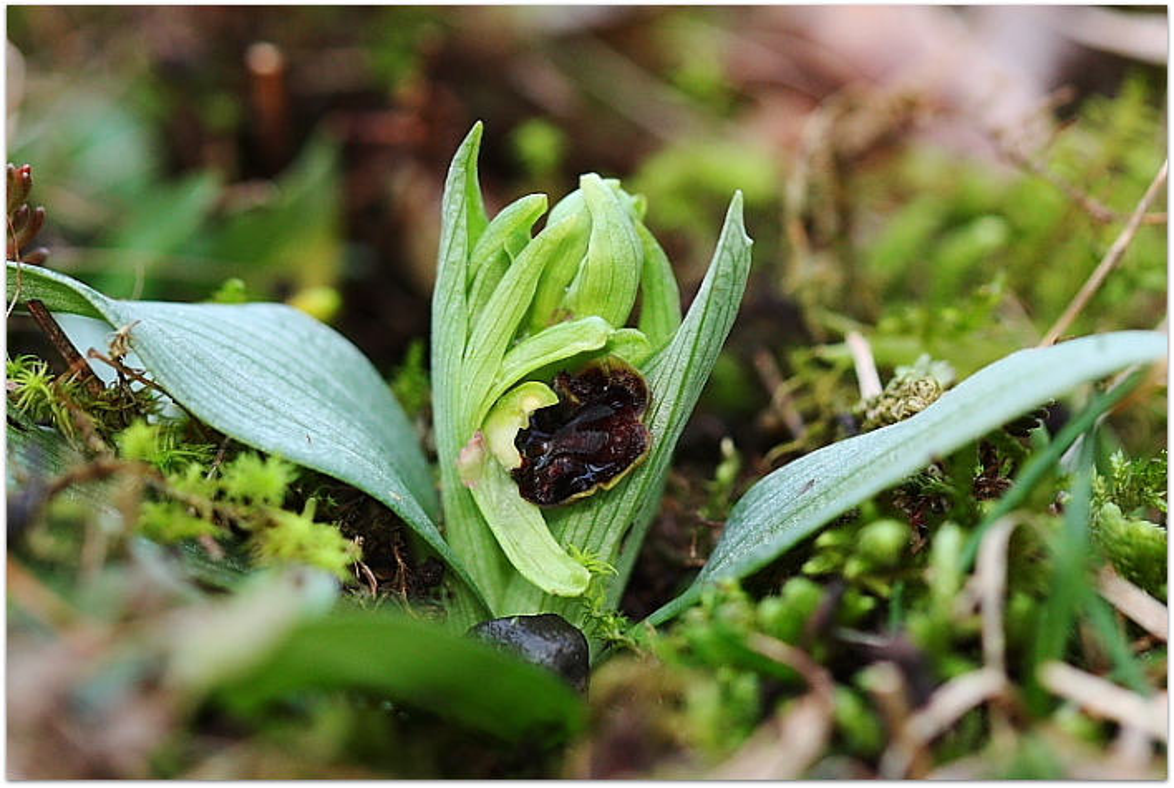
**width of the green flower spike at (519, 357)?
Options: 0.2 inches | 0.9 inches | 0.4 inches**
0.9 inches

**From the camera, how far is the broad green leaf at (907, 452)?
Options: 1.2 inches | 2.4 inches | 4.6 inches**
4.6 inches

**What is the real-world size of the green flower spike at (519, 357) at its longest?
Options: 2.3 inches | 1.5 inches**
1.5 inches

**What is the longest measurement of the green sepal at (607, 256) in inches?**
0.5 inches

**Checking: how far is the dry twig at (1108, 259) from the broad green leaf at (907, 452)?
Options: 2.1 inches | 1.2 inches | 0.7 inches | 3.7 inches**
2.1 inches

